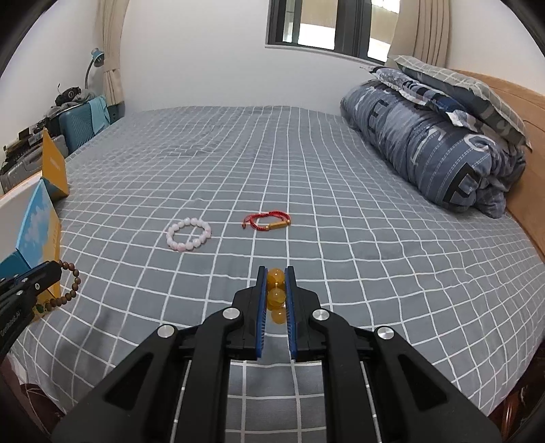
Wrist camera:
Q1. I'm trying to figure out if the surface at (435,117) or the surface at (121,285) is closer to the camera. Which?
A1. the surface at (121,285)

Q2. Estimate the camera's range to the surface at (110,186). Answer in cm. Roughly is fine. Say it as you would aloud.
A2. forty-one centimetres

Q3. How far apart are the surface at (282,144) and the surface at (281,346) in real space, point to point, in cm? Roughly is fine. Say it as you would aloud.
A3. sixty-nine centimetres

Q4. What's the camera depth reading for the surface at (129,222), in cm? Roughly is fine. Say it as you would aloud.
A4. thirty-one centimetres

